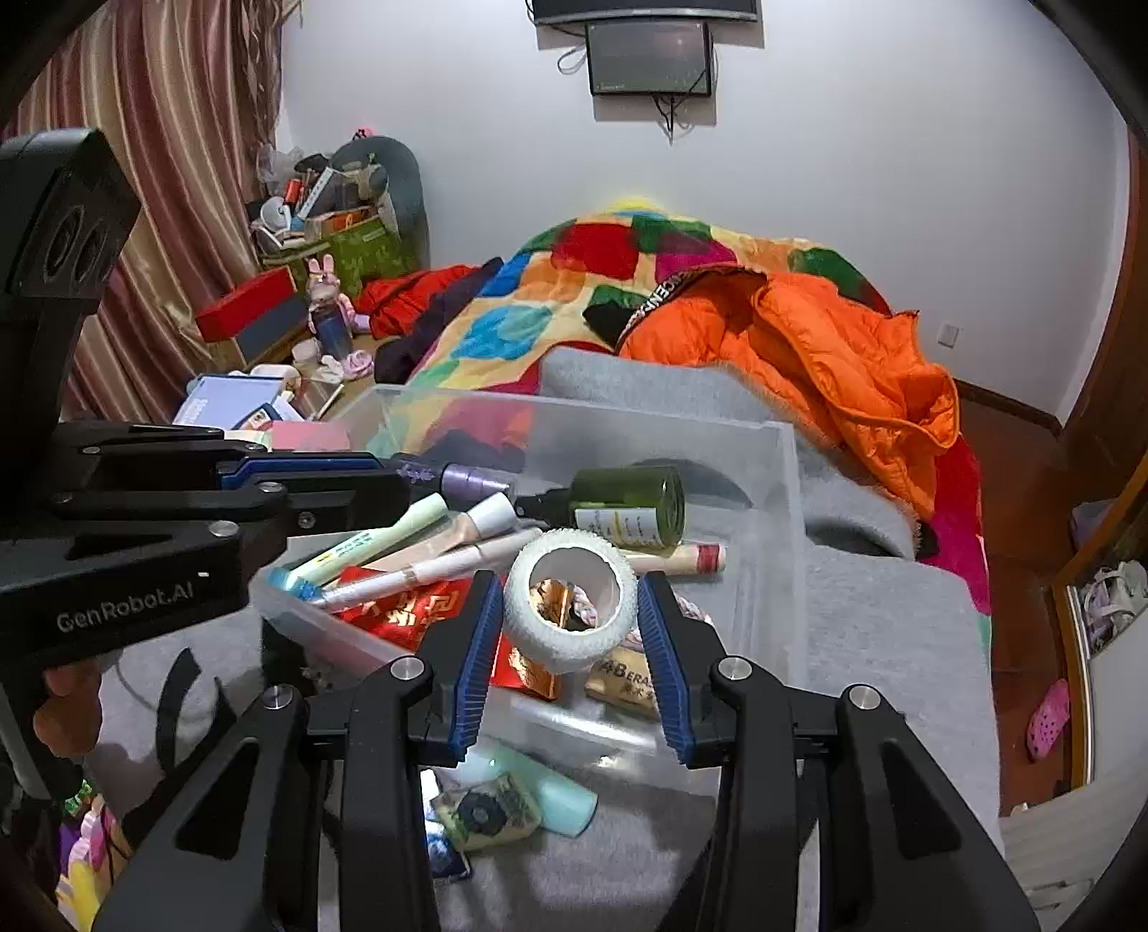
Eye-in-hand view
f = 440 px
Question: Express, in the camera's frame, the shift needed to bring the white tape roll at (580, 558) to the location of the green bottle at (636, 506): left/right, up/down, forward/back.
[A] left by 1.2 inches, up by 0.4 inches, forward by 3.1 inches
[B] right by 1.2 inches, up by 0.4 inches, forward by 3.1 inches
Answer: B

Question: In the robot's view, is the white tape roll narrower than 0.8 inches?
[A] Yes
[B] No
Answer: B

